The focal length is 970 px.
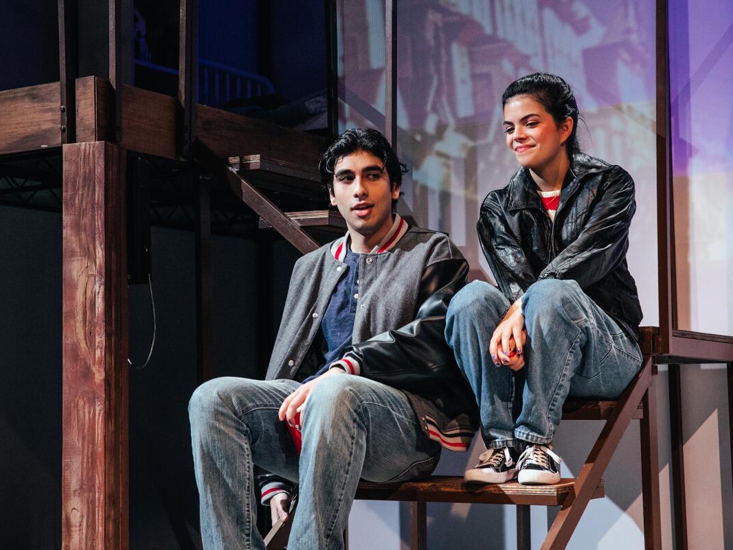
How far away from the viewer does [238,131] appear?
432cm

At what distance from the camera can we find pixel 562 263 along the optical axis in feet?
8.15

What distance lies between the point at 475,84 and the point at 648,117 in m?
0.77

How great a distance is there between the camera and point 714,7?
144 inches

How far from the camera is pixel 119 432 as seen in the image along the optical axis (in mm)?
3604

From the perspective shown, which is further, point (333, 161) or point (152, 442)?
point (152, 442)

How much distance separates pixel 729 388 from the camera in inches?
143

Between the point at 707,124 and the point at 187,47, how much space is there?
2122mm

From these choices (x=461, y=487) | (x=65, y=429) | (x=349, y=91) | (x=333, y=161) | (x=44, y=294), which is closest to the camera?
(x=461, y=487)

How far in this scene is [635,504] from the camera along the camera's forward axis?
3787 mm

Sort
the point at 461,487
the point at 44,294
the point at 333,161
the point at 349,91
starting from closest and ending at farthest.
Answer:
the point at 461,487 < the point at 333,161 < the point at 349,91 < the point at 44,294

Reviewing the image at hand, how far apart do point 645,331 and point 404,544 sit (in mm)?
1897

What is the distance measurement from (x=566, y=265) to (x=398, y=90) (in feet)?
6.73

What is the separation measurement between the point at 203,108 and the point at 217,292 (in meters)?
2.98

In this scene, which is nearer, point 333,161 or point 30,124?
point 333,161

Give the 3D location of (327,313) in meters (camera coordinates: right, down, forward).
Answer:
(-0.11, 0.11, 2.72)

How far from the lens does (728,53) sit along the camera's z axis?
3.65 metres

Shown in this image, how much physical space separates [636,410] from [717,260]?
1.09 metres

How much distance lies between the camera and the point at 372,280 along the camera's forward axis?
104 inches

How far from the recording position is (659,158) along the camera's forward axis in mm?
3011

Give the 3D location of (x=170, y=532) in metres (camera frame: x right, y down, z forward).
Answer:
(-1.39, 1.81, 6.80)

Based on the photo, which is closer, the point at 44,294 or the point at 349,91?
the point at 349,91

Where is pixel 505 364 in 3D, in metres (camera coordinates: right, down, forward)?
(0.32, 0.21, 2.25)
